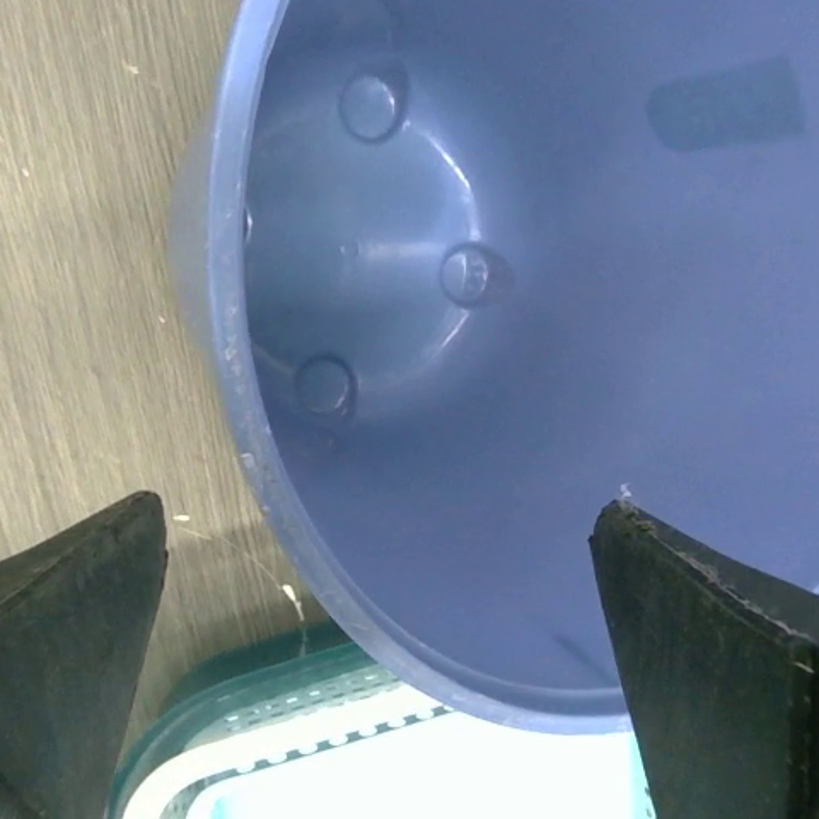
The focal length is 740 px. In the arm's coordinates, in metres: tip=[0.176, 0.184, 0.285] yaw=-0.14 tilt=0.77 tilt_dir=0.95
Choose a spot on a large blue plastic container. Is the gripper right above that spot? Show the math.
Large blue plastic container: pixel (599, 243)
Where the gripper would land: (173, 357)
Gap right in the picture ≈ 0.195 m
Gap up in the picture ≈ 0.060 m
Picture right, in the arm's axes = (cos(yaw), sin(yaw)) = (cos(-0.14), sin(-0.14)) = (0.990, -0.140)
Picture up, in the arm's axes = (-sin(yaw), cos(yaw)) = (0.140, 0.990)
Move = gap right × picture right + gap up × picture up = 0.195 × (0.990, -0.140) + 0.060 × (0.140, 0.990) = (0.201, 0.032) m
Goal = tip + move = (0.176, 0.184) + (0.201, 0.032) = (0.377, 0.216) m
Length of the move = √(0.201² + 0.032²) = 0.204 m
Lined up (within 0.02 m)? 0.204 ≥ 0.02, so no
